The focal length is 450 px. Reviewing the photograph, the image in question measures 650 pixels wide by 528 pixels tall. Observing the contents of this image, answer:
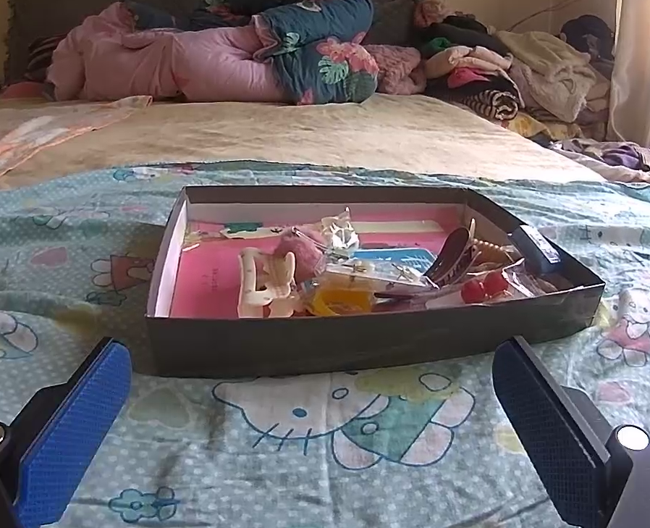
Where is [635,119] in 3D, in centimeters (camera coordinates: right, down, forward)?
(137.7, -59.4, 153.8)

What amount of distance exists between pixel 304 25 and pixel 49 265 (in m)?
1.21

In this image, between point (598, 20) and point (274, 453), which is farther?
point (598, 20)

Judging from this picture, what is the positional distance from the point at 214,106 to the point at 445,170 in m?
0.74

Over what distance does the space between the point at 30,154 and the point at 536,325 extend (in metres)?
0.74

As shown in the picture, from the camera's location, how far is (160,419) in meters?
0.20

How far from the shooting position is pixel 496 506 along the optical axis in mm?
168

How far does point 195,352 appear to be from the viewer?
21.6 cm

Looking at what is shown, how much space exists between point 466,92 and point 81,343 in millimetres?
1753

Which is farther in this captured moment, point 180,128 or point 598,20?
point 598,20

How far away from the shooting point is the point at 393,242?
40.4 cm

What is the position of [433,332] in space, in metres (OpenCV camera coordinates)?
(0.060, 0.039, 0.243)

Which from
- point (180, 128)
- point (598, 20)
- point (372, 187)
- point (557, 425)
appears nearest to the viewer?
point (557, 425)

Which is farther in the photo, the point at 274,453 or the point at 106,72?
the point at 106,72

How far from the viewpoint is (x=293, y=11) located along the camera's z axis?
4.134 ft

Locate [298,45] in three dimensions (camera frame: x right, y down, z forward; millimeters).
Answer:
(-79, -670, 1259)

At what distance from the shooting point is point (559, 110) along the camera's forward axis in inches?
63.37

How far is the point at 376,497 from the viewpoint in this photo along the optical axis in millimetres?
174

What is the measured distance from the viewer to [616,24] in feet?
5.02

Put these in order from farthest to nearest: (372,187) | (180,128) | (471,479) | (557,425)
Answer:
(180,128), (372,187), (471,479), (557,425)

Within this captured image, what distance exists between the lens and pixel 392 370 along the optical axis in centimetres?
24.9

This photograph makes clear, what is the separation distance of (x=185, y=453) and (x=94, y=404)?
110mm

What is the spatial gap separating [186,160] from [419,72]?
148.0 cm
